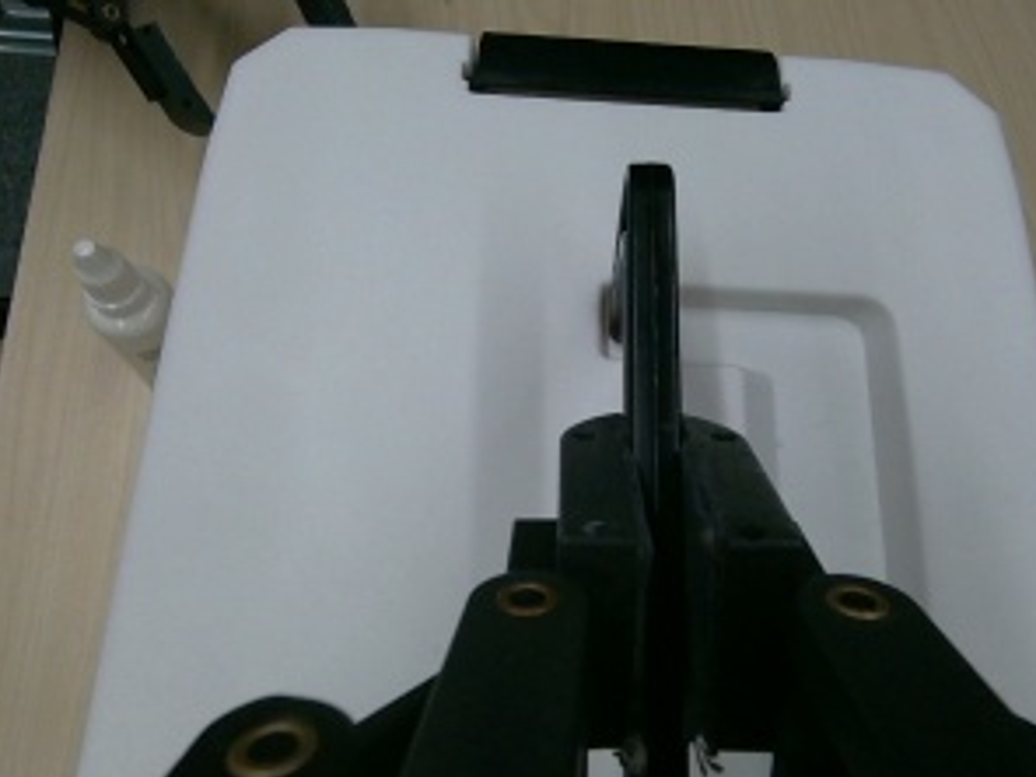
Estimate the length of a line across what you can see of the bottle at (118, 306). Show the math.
Real size ≈ 2.9 cm
Endpoints: (96, 331), (151, 272)
Size in pixels = √((151 − 96)² + (331 − 272)²) = 81 px
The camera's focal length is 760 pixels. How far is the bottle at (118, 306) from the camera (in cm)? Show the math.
Distance from the camera = focal length × real size / size in pixels = 760 × 2.9 / 81 = 27.2 cm
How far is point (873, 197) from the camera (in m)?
0.146
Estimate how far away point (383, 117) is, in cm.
13.7
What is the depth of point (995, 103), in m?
0.450
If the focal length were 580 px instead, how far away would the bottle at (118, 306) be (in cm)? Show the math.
Distance from the camera = focal length × real size / size in pixels = 580 × 2.9 / 81 = 20.8 cm
